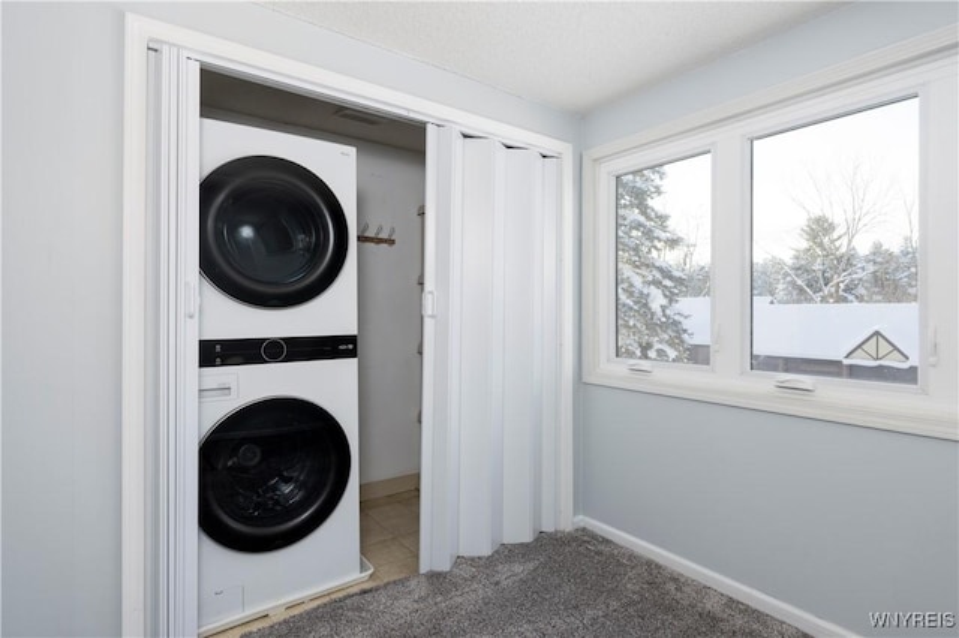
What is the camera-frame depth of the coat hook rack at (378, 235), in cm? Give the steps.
Edges: (357, 234), (396, 240)
Real size across the view ≈ 25.8 cm
Apparent size = √((396 - 357)² + (240 - 234)²) = 39 px
Focal length ≈ 490 px
Distance from the camera = focal length × real size / apparent size = 490 × 25.8 / 39 = 324.2 cm
